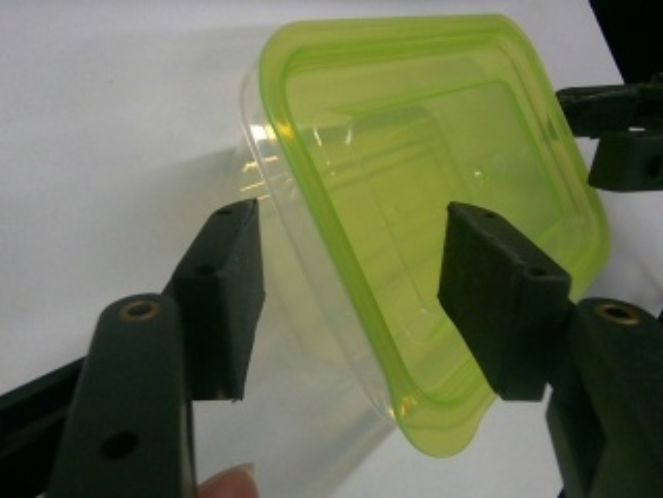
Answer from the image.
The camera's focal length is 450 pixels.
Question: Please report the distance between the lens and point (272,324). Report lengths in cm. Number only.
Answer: 14.4

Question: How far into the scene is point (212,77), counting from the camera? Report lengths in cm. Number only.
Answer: 15.2

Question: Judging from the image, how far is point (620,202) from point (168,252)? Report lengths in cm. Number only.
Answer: 35.0

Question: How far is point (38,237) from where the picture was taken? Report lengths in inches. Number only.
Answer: 4.3

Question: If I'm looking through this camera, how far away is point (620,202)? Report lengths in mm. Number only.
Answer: 349

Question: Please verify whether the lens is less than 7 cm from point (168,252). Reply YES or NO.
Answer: NO.

